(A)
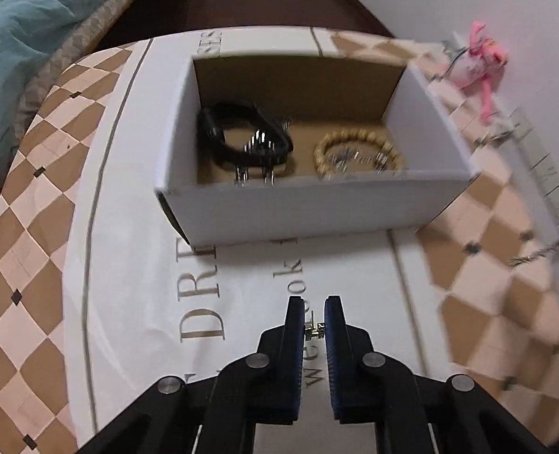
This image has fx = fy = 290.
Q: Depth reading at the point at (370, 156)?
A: 233 millimeters
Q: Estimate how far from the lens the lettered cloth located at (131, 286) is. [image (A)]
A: 175 millimeters
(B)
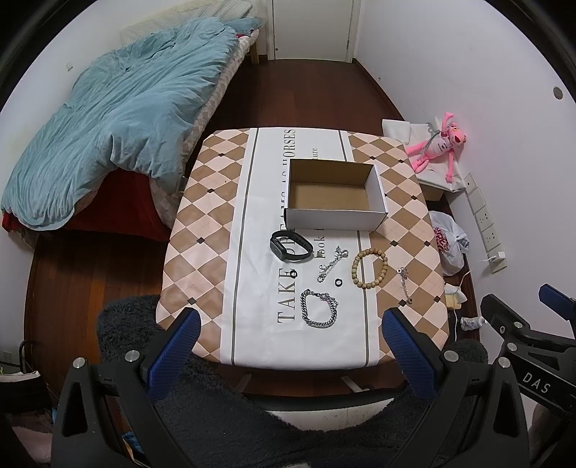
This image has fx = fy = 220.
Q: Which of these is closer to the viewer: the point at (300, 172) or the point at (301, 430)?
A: the point at (301, 430)
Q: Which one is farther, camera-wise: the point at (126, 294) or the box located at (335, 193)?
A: the point at (126, 294)
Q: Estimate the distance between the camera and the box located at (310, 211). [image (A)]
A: 162 millimeters
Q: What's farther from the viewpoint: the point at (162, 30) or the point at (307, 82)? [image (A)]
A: the point at (162, 30)
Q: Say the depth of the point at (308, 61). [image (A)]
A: 194 millimeters
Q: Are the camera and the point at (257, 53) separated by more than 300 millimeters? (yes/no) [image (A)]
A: no
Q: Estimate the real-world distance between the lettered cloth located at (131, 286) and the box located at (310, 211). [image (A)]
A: 129 millimeters
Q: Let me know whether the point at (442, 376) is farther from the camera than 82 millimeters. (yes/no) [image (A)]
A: yes
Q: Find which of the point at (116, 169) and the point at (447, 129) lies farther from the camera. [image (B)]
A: the point at (447, 129)
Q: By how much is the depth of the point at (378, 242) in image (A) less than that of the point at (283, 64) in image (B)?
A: 1537 millimeters
